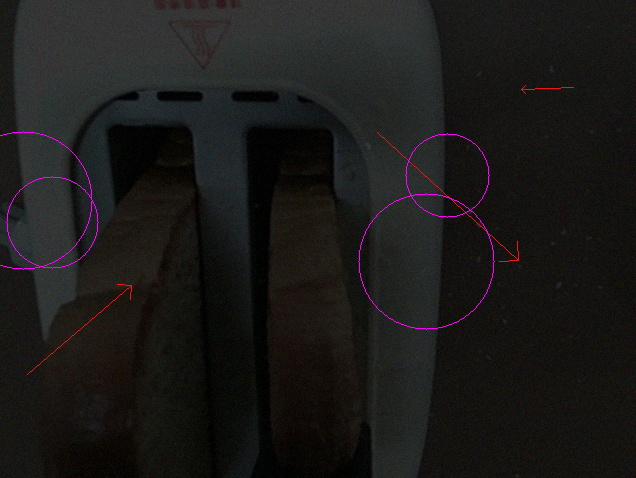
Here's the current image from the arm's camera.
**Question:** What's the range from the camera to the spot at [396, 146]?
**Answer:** 18.3 centimetres

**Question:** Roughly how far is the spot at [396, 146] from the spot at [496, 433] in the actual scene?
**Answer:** 26.7 centimetres

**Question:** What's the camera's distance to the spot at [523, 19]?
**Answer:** 31.5 centimetres

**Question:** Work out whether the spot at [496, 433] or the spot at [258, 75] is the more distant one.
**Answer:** the spot at [496, 433]

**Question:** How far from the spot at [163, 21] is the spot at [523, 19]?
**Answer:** 20.4 centimetres

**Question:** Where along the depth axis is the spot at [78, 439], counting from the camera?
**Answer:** 14.0 centimetres

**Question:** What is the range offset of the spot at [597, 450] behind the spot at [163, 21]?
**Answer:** 21.0 centimetres

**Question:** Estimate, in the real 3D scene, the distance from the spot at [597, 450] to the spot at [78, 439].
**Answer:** 34.0 centimetres

